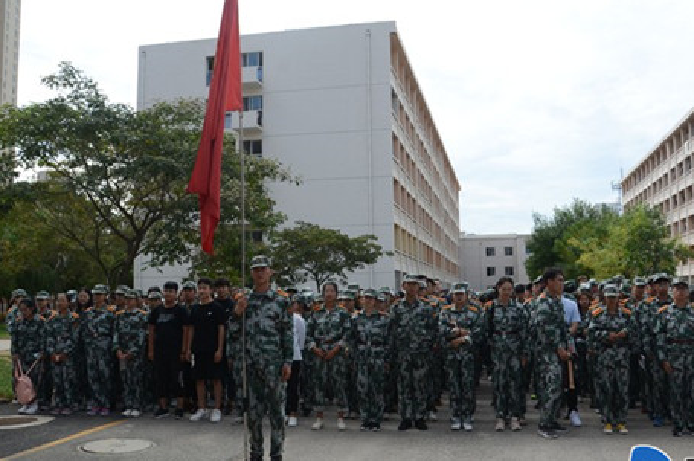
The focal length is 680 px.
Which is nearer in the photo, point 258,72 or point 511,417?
point 511,417

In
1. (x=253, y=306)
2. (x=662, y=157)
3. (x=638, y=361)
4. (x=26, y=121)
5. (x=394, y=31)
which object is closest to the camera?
(x=253, y=306)

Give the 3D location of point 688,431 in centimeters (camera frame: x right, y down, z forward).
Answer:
(431, 253, 851)

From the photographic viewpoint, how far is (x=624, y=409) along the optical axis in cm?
874

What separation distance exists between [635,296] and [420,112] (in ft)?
140

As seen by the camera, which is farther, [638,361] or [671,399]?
[638,361]

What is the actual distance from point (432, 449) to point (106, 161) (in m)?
12.8

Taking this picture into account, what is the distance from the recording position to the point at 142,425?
9.41 m

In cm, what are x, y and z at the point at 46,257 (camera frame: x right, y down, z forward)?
(-1788, 158, 4113)

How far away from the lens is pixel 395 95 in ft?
130

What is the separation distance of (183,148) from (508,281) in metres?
11.4

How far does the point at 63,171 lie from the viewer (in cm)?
1781

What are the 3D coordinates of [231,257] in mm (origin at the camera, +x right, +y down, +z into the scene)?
(-3932, 902, 23270)

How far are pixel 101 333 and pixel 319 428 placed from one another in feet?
12.2

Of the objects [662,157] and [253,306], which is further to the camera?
[662,157]

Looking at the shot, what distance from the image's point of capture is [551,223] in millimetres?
68878

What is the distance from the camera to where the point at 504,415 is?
9.03m

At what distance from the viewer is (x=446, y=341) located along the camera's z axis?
9201 mm

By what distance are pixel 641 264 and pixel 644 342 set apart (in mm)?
36969

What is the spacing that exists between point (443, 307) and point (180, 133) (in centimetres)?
1119

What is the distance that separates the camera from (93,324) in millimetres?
10455

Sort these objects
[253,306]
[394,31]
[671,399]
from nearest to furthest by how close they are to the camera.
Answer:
[253,306], [671,399], [394,31]

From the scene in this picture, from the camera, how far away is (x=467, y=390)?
360 inches
